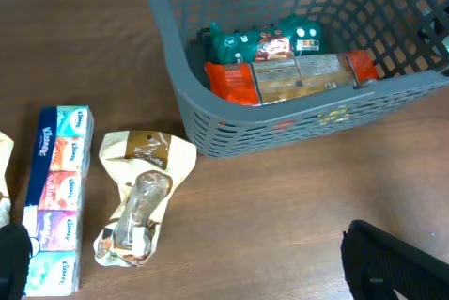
Does reaching the beige snack packet at (148, 158) mean moving the hand left or right?
[1] right [2] left
-> 2
Need the left-right offset of the tissue multipack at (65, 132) wrt the fingertips.
[1] right: 7.7 inches [2] left: 7.7 inches
-> 2
